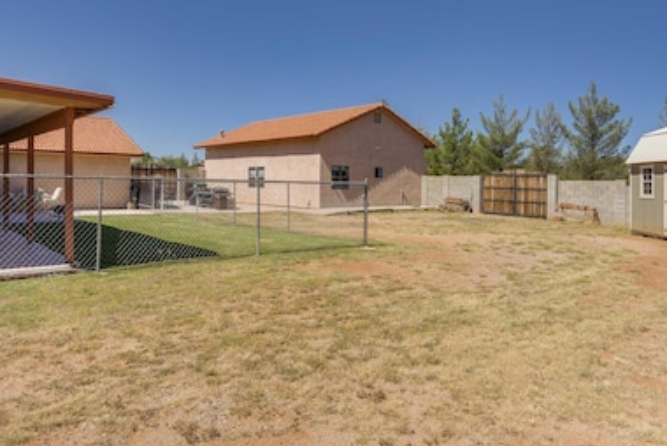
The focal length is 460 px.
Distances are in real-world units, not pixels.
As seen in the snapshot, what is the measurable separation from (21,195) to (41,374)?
19.9 meters

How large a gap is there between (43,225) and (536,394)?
1666 centimetres

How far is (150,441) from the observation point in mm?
3255

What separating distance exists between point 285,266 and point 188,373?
5018 mm

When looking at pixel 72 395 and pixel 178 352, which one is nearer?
pixel 72 395

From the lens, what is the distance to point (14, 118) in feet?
38.4

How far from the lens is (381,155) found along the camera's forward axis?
26360 millimetres

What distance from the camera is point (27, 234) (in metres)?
12.9

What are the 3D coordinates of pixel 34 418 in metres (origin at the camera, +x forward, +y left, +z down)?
(3.54, 2.13, 1.37)

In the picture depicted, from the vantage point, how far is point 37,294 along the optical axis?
6969 mm

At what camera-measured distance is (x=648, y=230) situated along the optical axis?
15.2 m

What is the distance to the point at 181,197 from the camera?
2943 centimetres

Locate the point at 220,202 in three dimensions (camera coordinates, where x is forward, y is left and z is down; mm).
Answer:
(25231, 6105, -1229)

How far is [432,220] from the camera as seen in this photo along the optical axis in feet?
66.5

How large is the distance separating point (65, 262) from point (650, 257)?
1315cm

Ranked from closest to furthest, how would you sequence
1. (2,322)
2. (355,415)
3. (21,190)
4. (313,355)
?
(355,415) → (313,355) → (2,322) → (21,190)

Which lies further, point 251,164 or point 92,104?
point 251,164

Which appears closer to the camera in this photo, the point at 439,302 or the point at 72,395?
the point at 72,395

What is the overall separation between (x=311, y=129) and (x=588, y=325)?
20.4m

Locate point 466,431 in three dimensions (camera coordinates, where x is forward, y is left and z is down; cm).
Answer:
(343, -96, 147)

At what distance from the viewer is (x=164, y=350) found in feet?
16.1

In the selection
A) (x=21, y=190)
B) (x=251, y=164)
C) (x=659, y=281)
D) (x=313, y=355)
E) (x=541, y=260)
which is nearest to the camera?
(x=313, y=355)

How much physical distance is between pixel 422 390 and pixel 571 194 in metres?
19.2
